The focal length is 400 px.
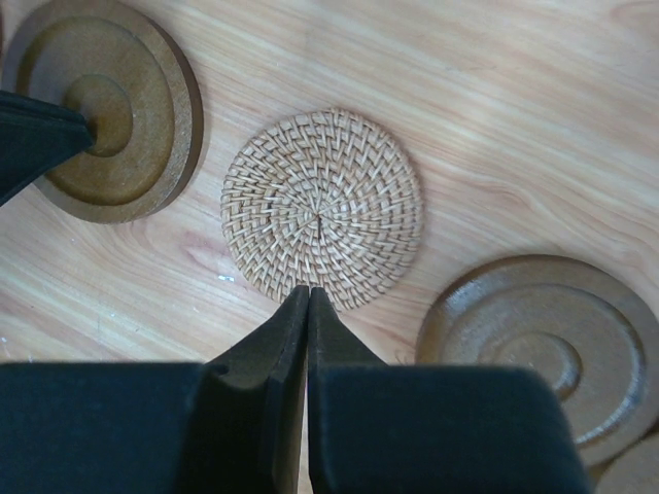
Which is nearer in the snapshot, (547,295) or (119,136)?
(547,295)

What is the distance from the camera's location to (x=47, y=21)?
0.632 ft

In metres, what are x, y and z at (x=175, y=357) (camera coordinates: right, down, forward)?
(-0.090, 0.067, 0.237)

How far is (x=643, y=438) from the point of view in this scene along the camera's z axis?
0.184 meters

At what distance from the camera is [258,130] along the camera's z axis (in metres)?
0.194

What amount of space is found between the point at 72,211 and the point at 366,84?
16.8 cm

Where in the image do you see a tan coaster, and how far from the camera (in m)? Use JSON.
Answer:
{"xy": [320, 208], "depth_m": 0.191}

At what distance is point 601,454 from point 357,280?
0.468 ft

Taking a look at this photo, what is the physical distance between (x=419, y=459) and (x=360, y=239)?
16.3 cm

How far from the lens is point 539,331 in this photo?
182mm

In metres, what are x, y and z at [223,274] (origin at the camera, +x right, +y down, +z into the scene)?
(-0.056, 0.016, 0.217)

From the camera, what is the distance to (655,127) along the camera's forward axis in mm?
161

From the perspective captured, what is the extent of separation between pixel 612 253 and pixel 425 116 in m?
0.102

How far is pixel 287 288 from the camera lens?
204 mm

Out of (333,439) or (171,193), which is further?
(171,193)

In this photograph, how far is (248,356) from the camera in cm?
8.3

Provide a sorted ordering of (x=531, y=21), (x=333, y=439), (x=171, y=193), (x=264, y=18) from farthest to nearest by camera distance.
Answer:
1. (x=171, y=193)
2. (x=264, y=18)
3. (x=531, y=21)
4. (x=333, y=439)

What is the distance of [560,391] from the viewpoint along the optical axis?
186 millimetres
